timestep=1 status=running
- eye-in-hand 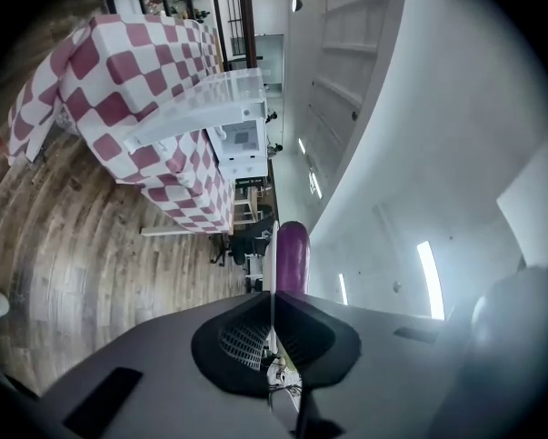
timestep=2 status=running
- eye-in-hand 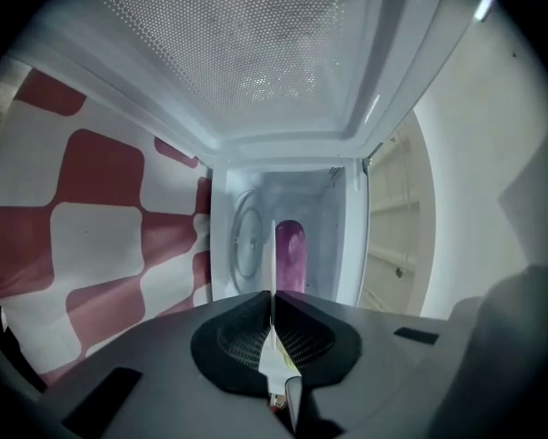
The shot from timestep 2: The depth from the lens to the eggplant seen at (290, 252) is 0.15 m.
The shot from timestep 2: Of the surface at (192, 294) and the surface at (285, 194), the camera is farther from the surface at (285, 194).
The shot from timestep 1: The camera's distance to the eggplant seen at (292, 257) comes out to 0.15 m.
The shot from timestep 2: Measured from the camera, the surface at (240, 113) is 0.12 m away.
